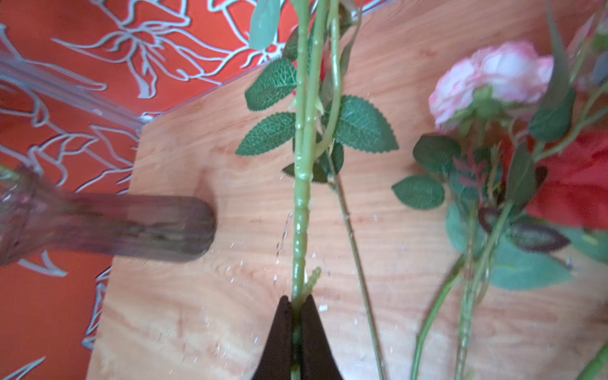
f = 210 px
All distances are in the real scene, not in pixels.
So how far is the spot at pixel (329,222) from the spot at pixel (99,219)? about 265 mm
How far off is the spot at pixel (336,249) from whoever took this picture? about 243 mm
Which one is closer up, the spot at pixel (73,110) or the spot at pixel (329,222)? the spot at pixel (329,222)
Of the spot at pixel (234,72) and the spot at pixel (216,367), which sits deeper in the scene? the spot at pixel (234,72)
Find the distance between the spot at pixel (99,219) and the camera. about 244 mm
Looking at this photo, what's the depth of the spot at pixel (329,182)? about 263 mm
